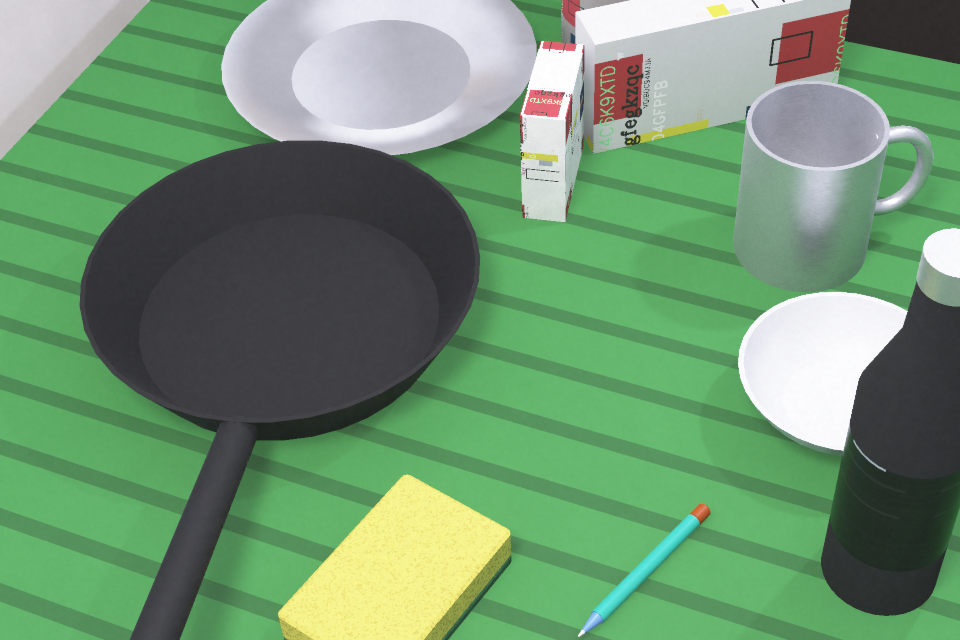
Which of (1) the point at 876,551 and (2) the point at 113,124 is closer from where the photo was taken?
(1) the point at 876,551

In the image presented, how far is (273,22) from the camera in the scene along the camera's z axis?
3.776ft

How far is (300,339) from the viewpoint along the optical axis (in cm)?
94.1

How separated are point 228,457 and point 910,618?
1.200 feet

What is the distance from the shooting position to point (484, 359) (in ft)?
3.050

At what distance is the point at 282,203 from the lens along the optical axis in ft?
3.336

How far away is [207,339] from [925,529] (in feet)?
1.446

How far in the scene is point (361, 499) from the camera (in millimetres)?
861

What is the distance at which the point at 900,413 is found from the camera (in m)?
0.694

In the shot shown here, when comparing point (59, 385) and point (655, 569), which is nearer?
point (655, 569)

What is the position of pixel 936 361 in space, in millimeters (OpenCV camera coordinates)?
(200, 18, 676)

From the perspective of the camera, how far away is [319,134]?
3.491ft

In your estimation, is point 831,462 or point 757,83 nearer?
point 831,462

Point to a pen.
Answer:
(646,567)

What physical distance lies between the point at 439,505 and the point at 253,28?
473 millimetres

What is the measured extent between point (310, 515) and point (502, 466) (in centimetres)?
11.1

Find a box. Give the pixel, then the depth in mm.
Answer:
(552, 131), 956 mm

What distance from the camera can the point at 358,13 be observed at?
116.9 cm

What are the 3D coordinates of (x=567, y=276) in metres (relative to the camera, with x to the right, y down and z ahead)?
(0.055, -0.028, 0.976)
